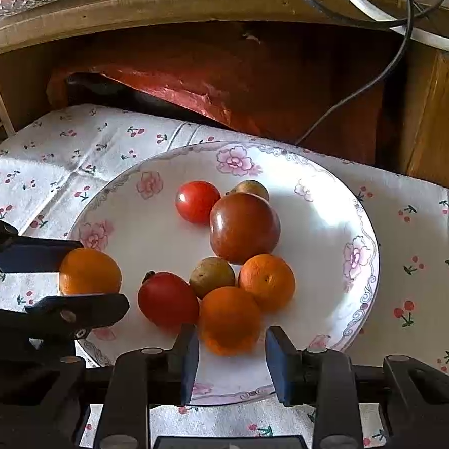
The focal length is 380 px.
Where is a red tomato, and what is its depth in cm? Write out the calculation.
Position in the image: (197, 198)
Edge pixels: (187, 220), (204, 181)
Size in the image = sqrt((204 - 187)^2 + (220 - 181)^2) = 43 px
True size ≈ 2.8 cm
Depth = focal length * true size / size in the image = 380 * 2.8 / 43 = 24.7 cm
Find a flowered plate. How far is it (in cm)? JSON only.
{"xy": [133, 221], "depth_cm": 25.0}
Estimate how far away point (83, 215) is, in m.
0.229
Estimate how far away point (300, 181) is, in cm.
25.2
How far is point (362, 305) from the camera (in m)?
0.178
